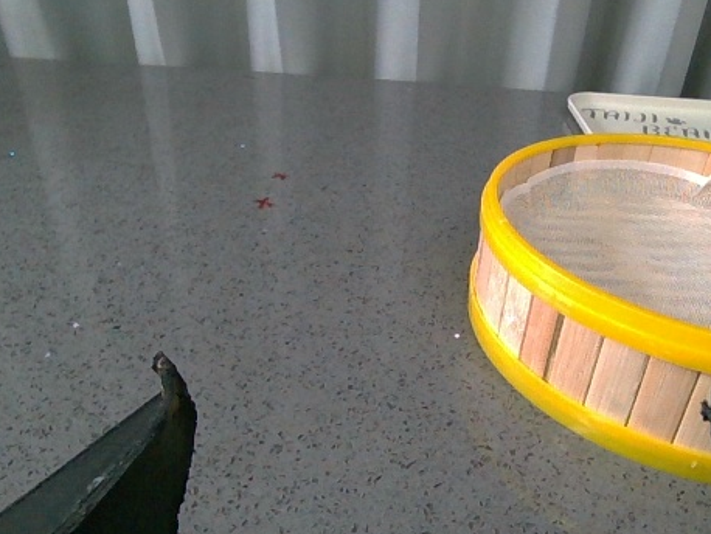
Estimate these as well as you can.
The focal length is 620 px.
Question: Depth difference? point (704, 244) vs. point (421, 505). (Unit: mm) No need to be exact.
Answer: 118

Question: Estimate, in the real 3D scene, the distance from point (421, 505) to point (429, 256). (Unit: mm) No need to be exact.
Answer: 181

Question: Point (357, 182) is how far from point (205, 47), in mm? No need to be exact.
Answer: 383

